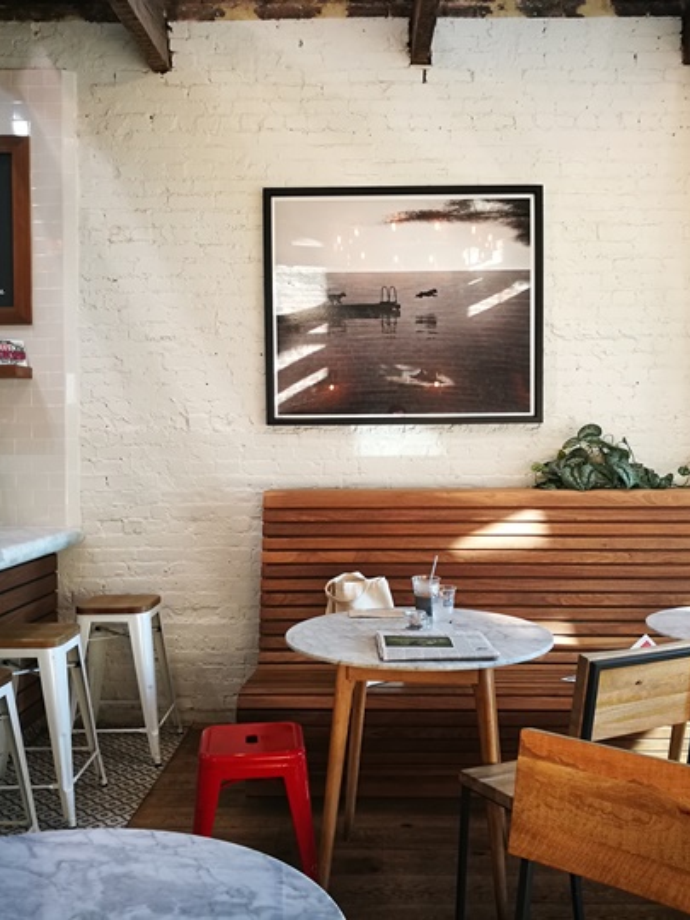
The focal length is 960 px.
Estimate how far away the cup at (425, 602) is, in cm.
309.7
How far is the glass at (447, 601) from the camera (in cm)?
306.2
